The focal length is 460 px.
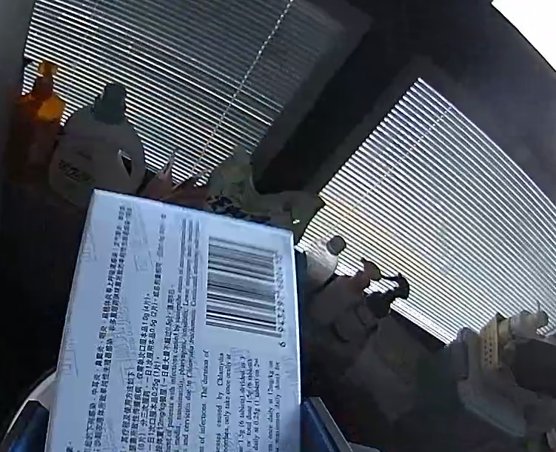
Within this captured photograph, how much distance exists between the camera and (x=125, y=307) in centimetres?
10.0

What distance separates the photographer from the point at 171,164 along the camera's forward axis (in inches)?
30.15

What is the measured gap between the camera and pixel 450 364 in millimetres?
904

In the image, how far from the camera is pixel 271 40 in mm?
653

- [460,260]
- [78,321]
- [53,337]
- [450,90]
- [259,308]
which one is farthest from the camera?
[53,337]

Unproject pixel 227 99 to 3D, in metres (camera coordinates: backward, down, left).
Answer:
(-0.730, -0.208, 0.076)

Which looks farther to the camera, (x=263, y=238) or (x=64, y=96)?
(x=64, y=96)

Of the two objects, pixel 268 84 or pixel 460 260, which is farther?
pixel 460 260

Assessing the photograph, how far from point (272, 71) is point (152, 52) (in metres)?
0.191

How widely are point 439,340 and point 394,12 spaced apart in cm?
74.0

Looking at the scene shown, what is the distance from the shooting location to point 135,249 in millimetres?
108

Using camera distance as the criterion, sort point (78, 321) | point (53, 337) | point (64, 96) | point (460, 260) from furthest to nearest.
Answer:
point (53, 337), point (460, 260), point (64, 96), point (78, 321)

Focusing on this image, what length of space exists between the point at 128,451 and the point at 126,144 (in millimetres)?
680

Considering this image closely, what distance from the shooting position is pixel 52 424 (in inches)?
3.20

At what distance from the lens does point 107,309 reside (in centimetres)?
9.8

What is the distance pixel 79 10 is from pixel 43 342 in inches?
29.18

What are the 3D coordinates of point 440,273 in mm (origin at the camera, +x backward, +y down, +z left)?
(-898, 87, -338)

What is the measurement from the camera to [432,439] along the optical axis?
0.916 metres

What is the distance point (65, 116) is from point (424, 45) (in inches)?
24.19

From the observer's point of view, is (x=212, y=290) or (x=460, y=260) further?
(x=460, y=260)

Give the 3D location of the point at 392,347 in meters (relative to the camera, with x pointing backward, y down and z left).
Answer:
(-0.964, 0.256, -0.260)

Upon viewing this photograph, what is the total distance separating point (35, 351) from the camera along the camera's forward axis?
2.993 feet

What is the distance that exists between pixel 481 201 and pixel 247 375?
77.4 centimetres
